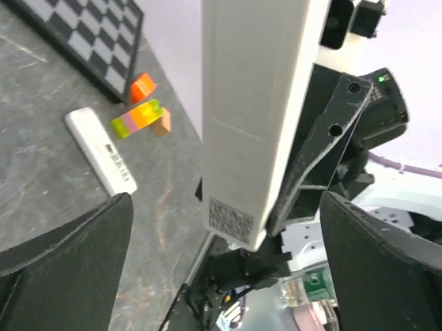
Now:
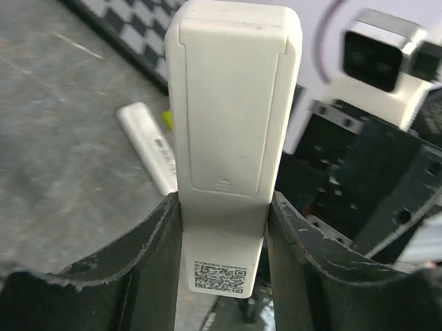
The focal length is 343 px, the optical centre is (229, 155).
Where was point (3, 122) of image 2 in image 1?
out of view
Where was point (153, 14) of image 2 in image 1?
[100, 24]
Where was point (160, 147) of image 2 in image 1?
[111, 152]
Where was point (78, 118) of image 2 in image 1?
[23, 120]
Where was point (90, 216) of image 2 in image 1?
[36, 220]
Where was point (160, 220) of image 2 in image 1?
on the gripper
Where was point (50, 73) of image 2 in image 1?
out of view
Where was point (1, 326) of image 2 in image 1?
on the gripper
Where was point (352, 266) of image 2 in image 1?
on the gripper
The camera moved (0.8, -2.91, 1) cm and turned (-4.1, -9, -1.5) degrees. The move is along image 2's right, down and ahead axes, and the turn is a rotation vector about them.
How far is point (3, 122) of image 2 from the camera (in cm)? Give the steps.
In image 1: out of view, so can't triangulate
Depth ~ 32.1 cm
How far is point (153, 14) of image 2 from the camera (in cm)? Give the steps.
In image 1: (100, 24)
Lens distortion: small
Corrected for the turn = (100, 24) rotated by (4.1, 9, 1.5) degrees = (159, -1)
Shift in y = -1 - 14 = -15 px
Pixels from centre = -1 - 155 = -156 px
Depth = (focal length * move down - pixels from centre * move ahead) / shift = (343 * (-2.91) - (-156) * 1) / (-15) = (-998.13 - (-156)) / (-15) = -842.13 / (-15) = 56.1 cm
